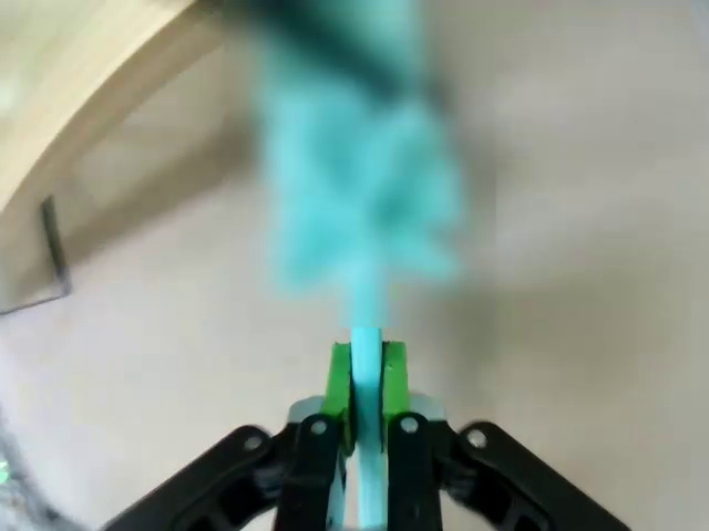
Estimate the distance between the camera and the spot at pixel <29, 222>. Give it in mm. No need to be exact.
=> 361 mm
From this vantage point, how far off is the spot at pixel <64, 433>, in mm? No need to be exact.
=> 441 mm
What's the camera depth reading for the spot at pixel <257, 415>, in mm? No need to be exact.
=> 278 mm
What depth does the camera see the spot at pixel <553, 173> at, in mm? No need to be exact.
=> 176 mm
